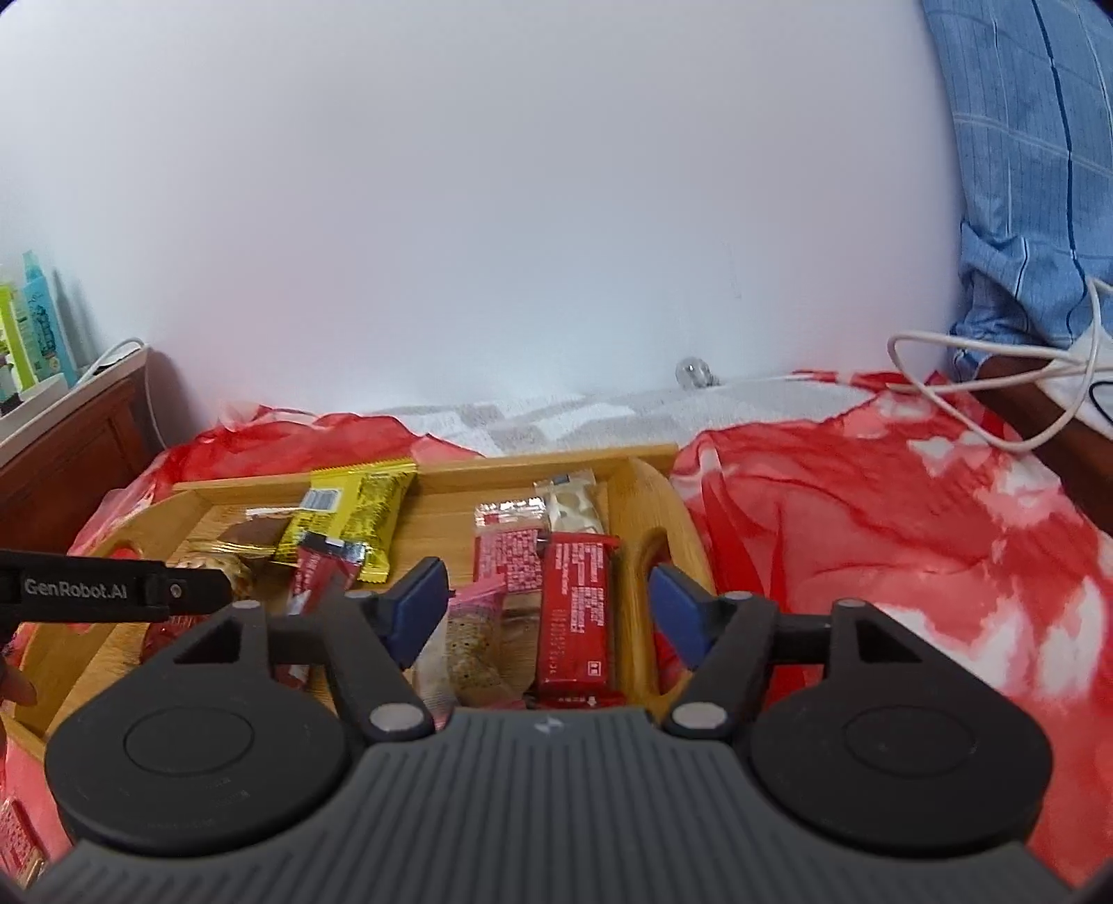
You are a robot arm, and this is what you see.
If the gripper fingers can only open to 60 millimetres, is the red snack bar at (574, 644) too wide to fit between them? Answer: no
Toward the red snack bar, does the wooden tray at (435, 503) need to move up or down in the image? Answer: down
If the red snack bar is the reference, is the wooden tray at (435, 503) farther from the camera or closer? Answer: farther
